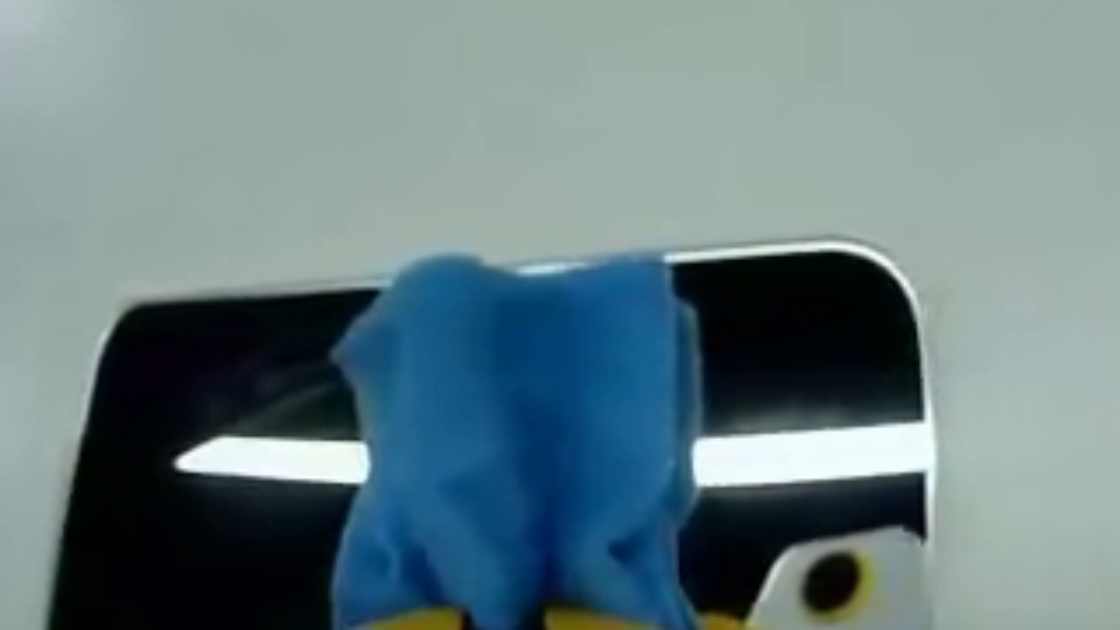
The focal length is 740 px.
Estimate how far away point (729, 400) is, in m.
0.132
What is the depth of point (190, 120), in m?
0.265
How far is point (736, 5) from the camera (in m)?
0.173
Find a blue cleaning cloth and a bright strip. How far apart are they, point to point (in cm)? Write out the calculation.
Blue cleaning cloth: at (523, 404), depth ~ 11.9 cm
Bright strip: at (890, 449), depth ~ 11.4 cm
Offset across the image ~ 6.6 cm
Depth offset = 11.9 - 11.4 = 0.5 cm
Distance = sqrt(offset across the image**2 + depth offset**2) = sqrt(6.6**2 + 0.5**2) = 6.6 cm
